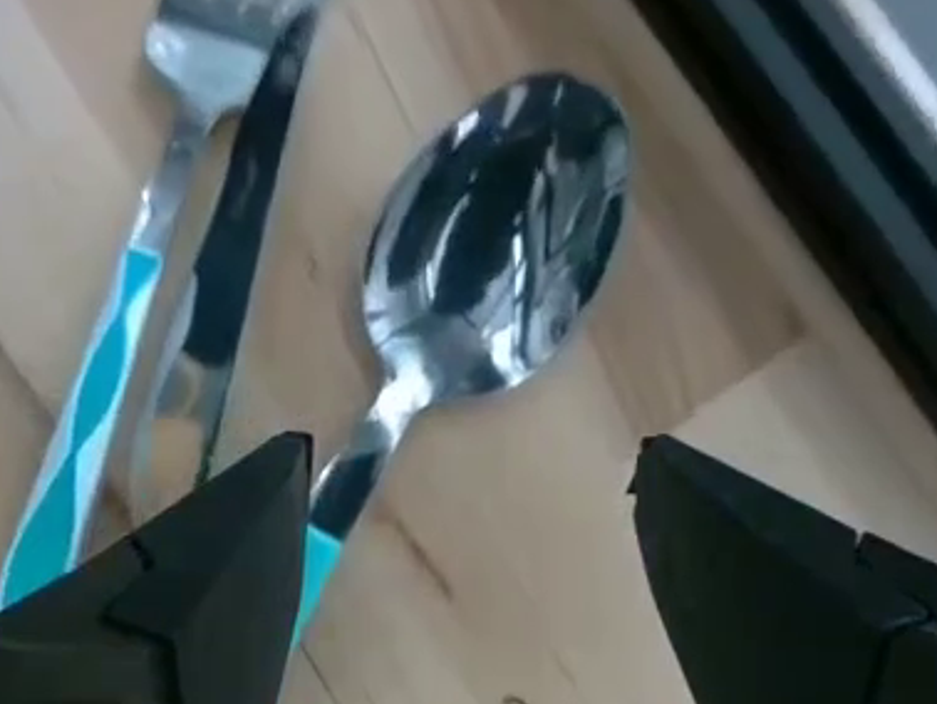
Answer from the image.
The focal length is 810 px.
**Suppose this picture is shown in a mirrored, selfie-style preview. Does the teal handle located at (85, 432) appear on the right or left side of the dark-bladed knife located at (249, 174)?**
right

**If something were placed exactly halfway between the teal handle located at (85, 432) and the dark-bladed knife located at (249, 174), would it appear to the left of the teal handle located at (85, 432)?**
no

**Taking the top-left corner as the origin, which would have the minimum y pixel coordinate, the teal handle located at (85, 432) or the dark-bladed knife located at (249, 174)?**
the dark-bladed knife

